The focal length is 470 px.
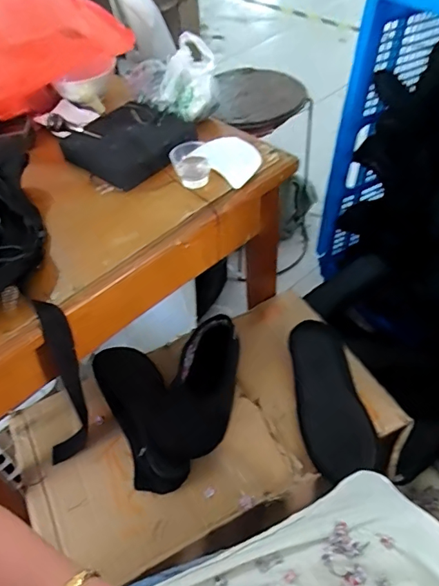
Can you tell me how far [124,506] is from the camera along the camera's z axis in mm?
644

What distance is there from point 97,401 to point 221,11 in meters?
2.288

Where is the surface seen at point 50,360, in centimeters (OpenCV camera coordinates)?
(-19.9, 7.9, 54.6)

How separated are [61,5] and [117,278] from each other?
1.346ft

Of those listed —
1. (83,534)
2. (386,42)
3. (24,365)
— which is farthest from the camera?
(386,42)

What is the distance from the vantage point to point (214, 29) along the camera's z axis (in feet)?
7.596

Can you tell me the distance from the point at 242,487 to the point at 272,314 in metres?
0.301

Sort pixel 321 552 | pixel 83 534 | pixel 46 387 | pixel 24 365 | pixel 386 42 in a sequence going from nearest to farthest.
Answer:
1. pixel 321 552
2. pixel 24 365
3. pixel 83 534
4. pixel 46 387
5. pixel 386 42

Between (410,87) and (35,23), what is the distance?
2.247ft

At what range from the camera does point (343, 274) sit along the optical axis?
1.028 meters

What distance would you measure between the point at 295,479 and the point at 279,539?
0.670 ft

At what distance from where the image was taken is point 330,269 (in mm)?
1223

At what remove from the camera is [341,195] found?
1098mm

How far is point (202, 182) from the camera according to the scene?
64.5cm

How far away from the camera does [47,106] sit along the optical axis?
2.590 ft

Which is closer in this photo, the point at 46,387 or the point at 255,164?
the point at 255,164

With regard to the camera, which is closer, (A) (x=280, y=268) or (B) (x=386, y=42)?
(B) (x=386, y=42)

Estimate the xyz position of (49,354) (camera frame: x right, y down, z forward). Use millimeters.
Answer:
(-197, 71, 537)

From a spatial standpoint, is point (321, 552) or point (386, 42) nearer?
point (321, 552)

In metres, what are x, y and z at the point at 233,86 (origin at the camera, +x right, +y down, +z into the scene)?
(0.032, -0.486, 1.142)

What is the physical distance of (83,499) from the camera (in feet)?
2.133

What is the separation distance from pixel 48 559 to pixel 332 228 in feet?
3.182

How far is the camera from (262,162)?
679mm
